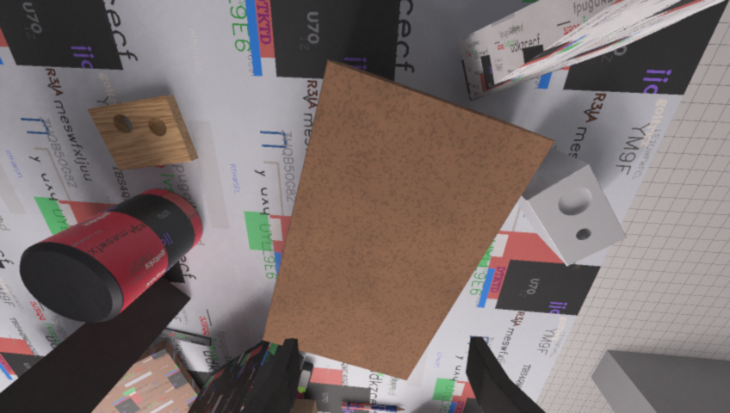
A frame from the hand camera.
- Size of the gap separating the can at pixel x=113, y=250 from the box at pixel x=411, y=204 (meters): 0.100
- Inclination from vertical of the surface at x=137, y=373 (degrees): 55
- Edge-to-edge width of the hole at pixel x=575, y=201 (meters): 0.023
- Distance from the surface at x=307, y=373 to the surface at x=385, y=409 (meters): 0.130
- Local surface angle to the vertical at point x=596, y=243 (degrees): 90
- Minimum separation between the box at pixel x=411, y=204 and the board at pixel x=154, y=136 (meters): 0.112
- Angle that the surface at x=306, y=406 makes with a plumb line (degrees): 0
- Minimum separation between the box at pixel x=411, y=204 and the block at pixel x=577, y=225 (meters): 0.015
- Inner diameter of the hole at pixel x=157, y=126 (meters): 0.017
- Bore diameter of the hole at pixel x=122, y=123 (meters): 0.017
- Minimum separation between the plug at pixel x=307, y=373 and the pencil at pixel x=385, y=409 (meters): 0.059
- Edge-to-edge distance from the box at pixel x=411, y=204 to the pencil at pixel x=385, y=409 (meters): 0.157
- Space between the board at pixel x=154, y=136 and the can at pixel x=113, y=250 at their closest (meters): 0.023
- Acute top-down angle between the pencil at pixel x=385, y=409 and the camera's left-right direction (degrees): 0
